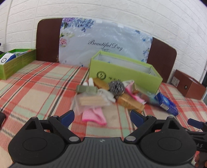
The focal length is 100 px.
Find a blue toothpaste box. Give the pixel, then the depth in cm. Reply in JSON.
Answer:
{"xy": [166, 104], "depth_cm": 26.9}

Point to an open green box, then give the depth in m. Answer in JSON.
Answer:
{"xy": [124, 73], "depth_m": 0.332}

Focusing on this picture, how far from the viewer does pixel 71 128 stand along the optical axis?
188 mm

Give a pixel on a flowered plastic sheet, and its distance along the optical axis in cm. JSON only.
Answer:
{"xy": [103, 42], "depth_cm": 44.3}

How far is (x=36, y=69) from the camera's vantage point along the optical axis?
0.366 metres

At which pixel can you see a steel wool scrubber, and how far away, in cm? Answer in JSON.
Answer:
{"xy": [116, 86], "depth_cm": 27.0}

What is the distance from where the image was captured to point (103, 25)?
39.7 centimetres

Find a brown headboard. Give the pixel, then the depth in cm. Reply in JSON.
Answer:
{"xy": [48, 40], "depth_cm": 42.4}

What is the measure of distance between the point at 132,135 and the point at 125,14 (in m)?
0.532

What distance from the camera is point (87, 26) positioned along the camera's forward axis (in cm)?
39.8

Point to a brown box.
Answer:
(189, 85)

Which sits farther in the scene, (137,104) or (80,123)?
(137,104)

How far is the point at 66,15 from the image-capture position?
0.377 m

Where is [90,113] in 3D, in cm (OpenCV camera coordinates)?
(-2.9, 6.3, 22.6)

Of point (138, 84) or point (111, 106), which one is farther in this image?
point (138, 84)

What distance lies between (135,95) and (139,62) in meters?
0.228

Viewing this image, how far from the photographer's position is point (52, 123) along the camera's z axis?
3.07 inches

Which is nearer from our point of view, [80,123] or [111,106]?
[80,123]

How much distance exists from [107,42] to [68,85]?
0.946 feet

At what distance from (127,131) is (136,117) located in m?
0.110

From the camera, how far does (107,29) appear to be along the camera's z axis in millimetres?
407

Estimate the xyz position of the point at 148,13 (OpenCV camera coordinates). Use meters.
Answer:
(0.255, -0.405, 0.365)

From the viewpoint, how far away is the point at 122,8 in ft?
1.197
